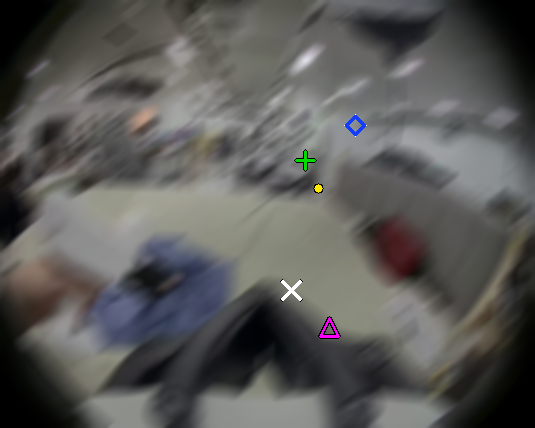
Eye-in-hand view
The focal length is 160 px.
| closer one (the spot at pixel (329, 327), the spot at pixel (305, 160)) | the spot at pixel (329, 327) |
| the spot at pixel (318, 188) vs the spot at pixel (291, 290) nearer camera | the spot at pixel (291, 290) |
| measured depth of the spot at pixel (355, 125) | 8.2 feet |
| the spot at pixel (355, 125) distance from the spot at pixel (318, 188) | 5.1 feet |
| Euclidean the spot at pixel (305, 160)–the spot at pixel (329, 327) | 10.5 feet |
